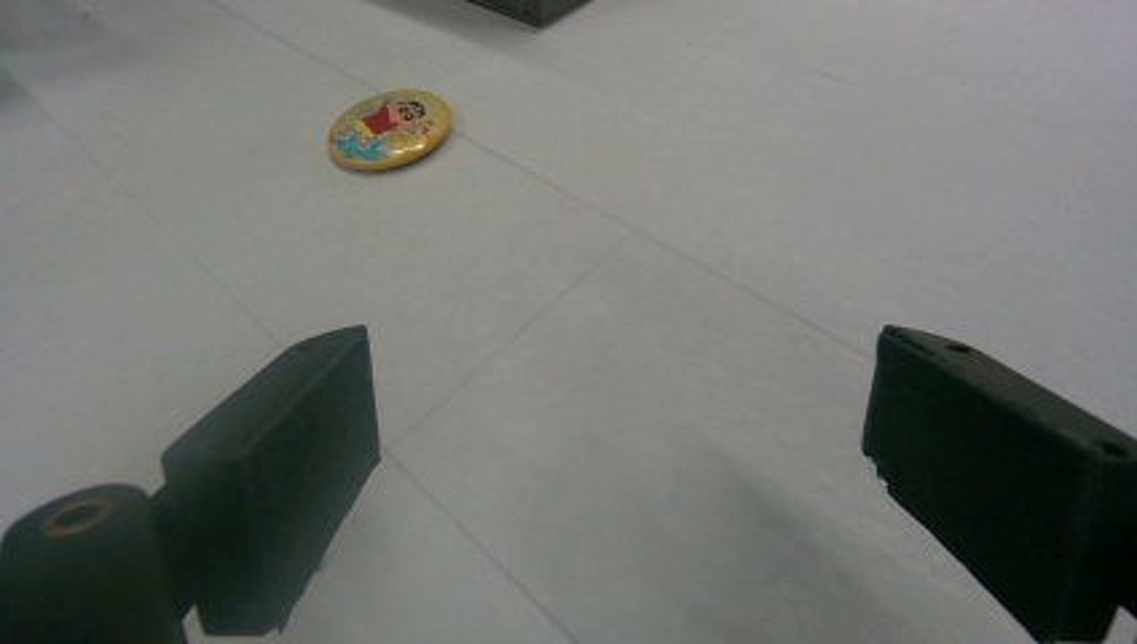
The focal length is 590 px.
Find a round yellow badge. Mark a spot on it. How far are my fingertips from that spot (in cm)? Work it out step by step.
Where the fingertips would meet: at (613, 355), depth ≈ 11.2 cm
Round yellow badge: at (392, 127), depth ≈ 20.0 cm
Ahead = object depth - fingertip depth = 20.0 - 11.2 = 8.8 cm
Right of the fingertips ≈ -6.9 cm
Down from the fingertips ≈ -7.3 cm
Total distance = sqrt(ahead^2 + right^2 + down^2) = sqrt(8.8^2 + (-6.9)^2 + (-7.3)^2) = 13.4 cm
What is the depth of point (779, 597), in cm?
11.2
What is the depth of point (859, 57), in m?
0.224
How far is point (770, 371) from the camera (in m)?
0.142
